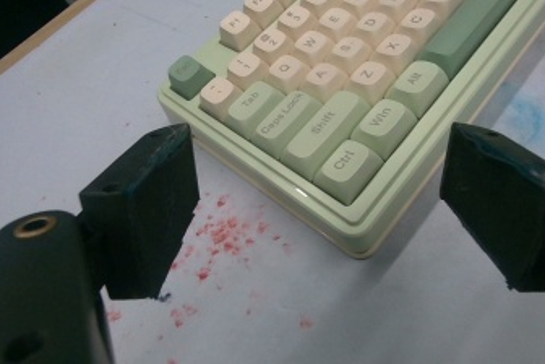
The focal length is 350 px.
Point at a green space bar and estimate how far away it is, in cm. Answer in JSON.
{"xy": [459, 36], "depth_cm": 15.0}
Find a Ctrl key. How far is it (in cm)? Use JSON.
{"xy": [346, 173], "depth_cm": 12.9}
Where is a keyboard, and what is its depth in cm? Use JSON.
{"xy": [352, 59], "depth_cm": 15.9}
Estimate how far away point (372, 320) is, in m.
0.127
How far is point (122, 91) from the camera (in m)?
0.257
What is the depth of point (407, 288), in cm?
12.9
